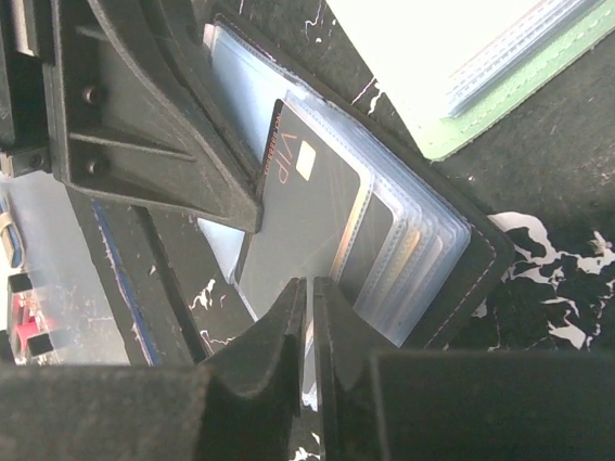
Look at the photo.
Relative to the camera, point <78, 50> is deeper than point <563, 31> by 7.0 cm.
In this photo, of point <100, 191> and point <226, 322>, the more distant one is point <226, 322>.
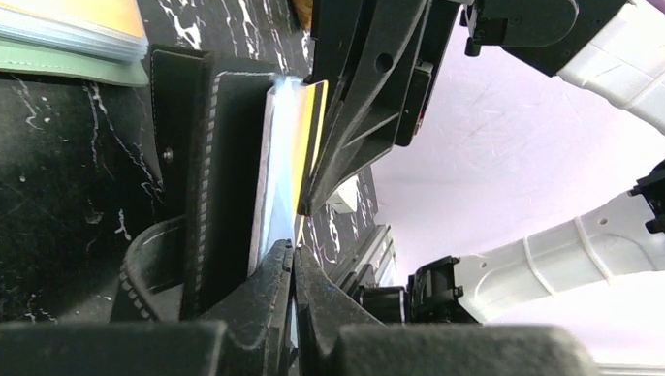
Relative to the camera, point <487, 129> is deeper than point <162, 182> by 50.8 cm.
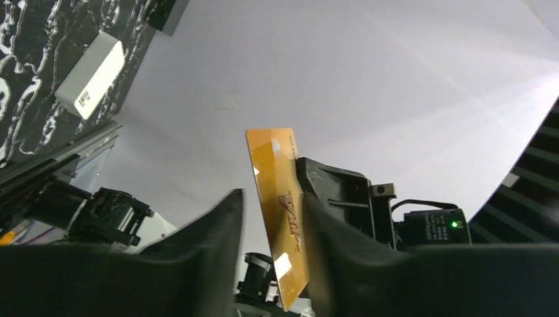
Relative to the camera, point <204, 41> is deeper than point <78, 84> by 28.9 cm.
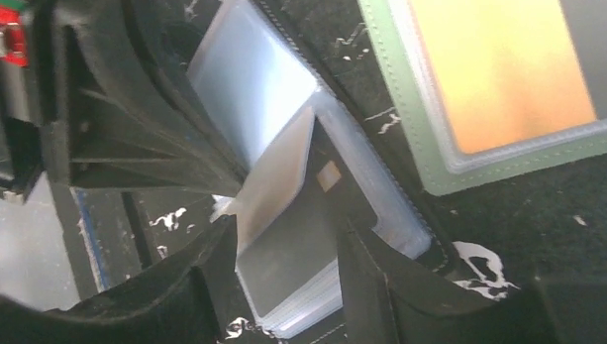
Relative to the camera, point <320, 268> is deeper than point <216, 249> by 6.7 cm.
